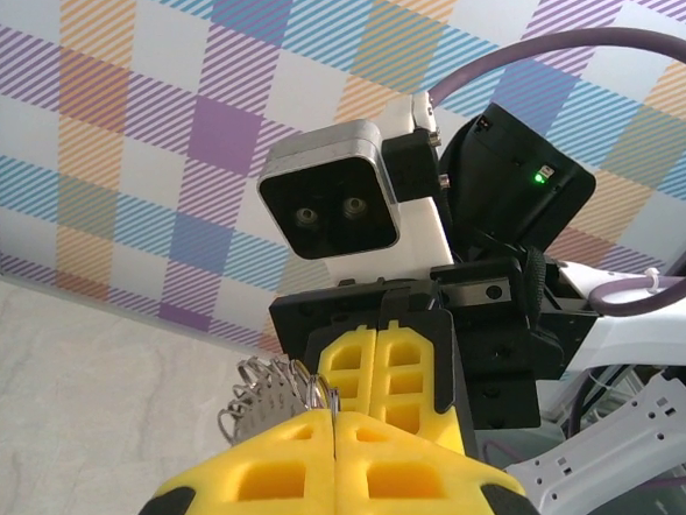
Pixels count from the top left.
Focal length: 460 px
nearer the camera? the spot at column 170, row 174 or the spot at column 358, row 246 The spot at column 358, row 246.
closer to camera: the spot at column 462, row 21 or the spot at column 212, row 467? The spot at column 212, row 467.
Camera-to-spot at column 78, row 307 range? 66.7 centimetres.
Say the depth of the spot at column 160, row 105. 59.4 centimetres.
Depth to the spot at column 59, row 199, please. 66.9 centimetres.
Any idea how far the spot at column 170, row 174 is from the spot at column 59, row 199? 18.3 centimetres.
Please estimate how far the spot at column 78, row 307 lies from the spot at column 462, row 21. 65.0 centimetres.
